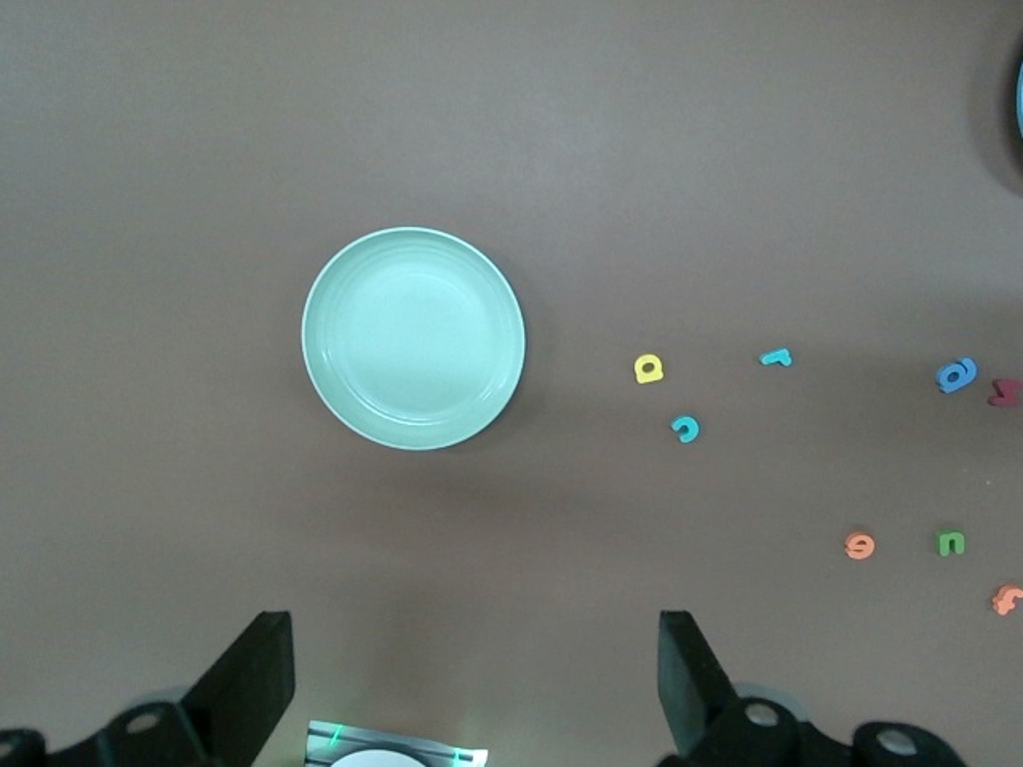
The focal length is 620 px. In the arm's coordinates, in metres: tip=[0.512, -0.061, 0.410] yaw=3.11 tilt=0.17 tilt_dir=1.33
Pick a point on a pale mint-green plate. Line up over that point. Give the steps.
Pale mint-green plate: pixel (413, 331)
Going straight down, the gripper lands at: (519, 349)
Error right in the image ≈ -0.097 m
Error up in the image ≈ 0.013 m
Image right, in the arm's axes = (cos(yaw), sin(yaw)) = (cos(3.11), sin(3.11)) = (-1.000, 0.032)
Image up, in the arm's axes = (-sin(yaw), cos(yaw)) = (-0.032, -1.000)
Move = error right × image right + error up × image up = -0.097 × (-1.000, 0.032) + 0.013 × (-0.032, -1.000) = (0.097, -0.016) m
Target = tip + move = (0.512, -0.061) + (0.097, -0.016) = (0.609, -0.077) m
Distance to move = √(0.097² + (-0.016)²) = 0.098 m
Lined up to begin with (within 0.02 m)? 0.098 ≥ 0.02, so no
